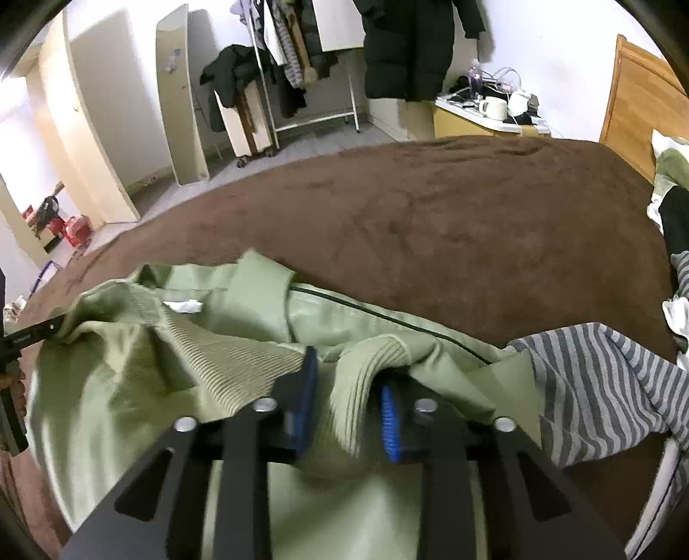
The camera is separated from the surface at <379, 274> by 23.7 centimeters.
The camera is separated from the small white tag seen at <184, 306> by 20.9 centimeters.
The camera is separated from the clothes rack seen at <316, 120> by 153.7 centimeters.
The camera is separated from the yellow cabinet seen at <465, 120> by 85.2 centimeters.
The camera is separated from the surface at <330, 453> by 8.1 centimeters.
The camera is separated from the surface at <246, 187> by 36.5 centimeters.
